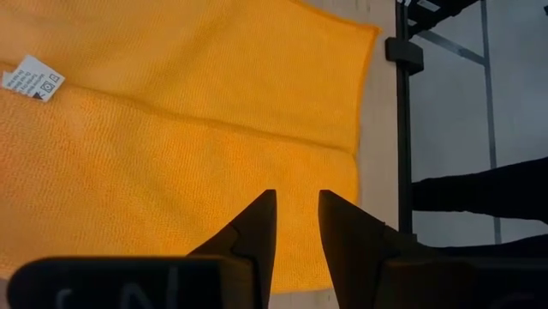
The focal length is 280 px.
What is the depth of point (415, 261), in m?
0.053
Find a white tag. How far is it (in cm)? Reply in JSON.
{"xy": [35, 81], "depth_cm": 16.3}
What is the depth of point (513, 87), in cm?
203.3
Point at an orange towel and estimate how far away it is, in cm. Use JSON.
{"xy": [199, 115], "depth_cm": 21.1}
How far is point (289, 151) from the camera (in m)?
0.243
